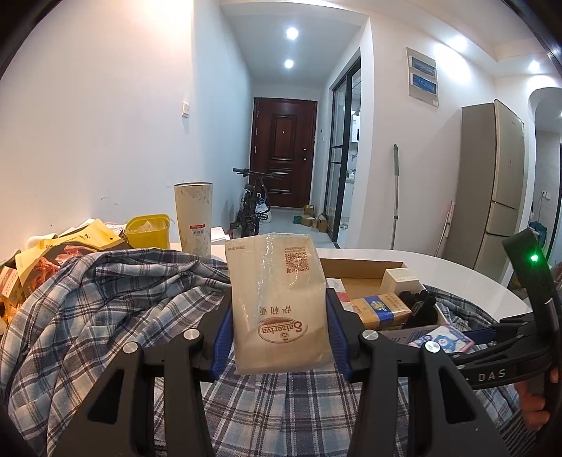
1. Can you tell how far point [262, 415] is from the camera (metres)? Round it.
0.15 metres
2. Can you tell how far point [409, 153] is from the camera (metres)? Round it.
1.37 metres
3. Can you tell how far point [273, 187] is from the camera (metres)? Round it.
4.15 metres
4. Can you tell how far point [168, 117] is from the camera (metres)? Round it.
0.91 metres
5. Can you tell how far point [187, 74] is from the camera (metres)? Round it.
0.96 metres
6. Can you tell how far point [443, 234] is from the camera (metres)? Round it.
1.55 metres
